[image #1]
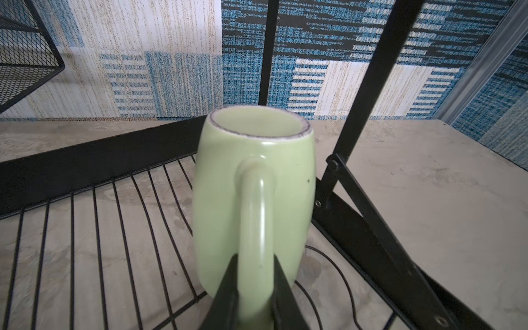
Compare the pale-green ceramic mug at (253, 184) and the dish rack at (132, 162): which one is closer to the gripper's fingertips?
the pale-green ceramic mug
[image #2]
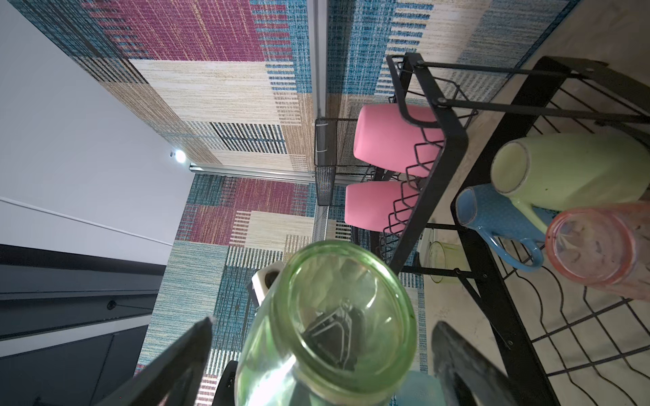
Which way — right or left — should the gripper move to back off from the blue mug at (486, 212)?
left
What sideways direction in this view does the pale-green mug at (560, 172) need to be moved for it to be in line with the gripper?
left
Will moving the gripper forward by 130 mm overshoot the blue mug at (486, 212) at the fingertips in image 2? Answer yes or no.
no
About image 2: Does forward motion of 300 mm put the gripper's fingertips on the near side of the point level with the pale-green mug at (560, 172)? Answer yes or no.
no
